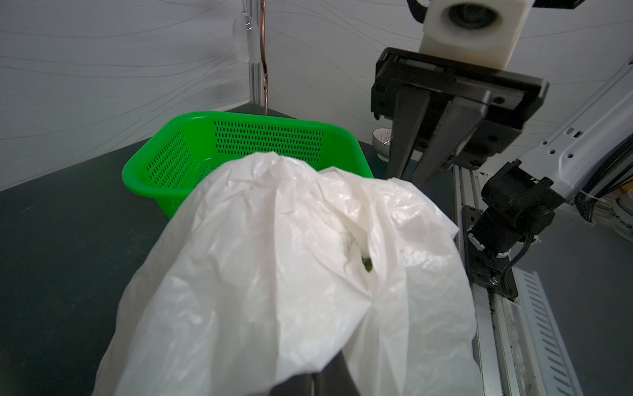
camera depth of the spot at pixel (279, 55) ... 28 inches
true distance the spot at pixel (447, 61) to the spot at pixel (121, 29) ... 24 inches
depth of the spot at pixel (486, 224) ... 15 inches
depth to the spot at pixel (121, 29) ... 18 inches
